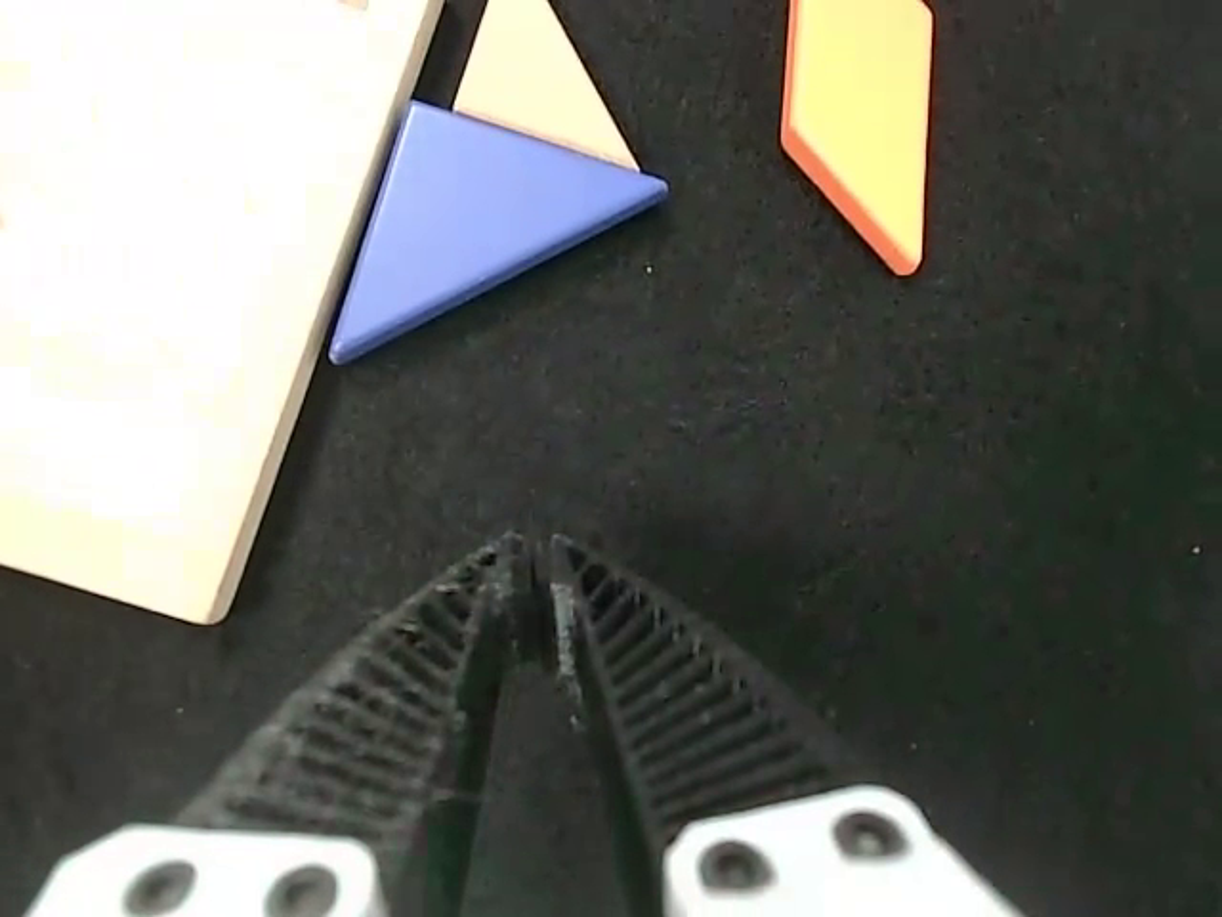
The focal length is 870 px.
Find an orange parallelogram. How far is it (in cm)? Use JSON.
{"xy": [863, 115], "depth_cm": 16.2}
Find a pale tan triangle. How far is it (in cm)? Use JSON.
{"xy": [537, 86], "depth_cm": 15.4}
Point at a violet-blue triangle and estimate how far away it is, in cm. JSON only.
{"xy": [478, 218], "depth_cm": 15.1}
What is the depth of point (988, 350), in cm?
16.5
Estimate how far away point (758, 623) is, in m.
0.158
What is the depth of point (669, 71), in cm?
16.4
